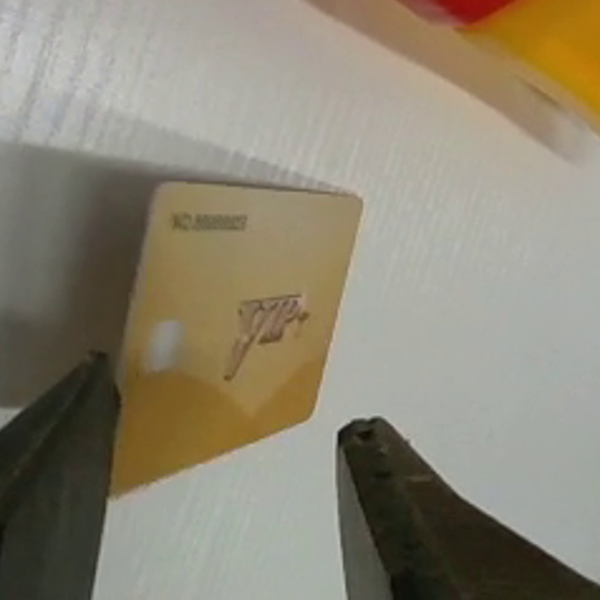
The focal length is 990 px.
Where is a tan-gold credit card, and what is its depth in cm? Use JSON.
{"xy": [243, 271], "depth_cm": 18.8}
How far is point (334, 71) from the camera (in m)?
0.206
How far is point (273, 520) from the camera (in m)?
0.238
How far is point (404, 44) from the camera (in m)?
0.221
